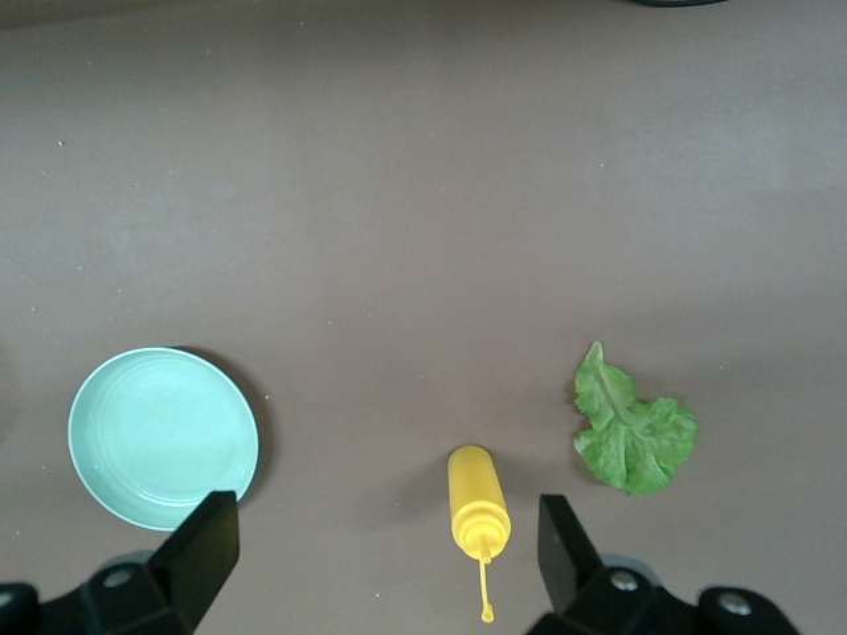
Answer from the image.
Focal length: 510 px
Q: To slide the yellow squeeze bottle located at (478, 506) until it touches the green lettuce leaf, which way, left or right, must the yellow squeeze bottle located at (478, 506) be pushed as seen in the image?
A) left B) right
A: B
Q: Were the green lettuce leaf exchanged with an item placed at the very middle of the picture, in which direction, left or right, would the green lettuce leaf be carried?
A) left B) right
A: A
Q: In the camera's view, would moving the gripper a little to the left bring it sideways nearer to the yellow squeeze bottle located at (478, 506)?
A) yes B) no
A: B
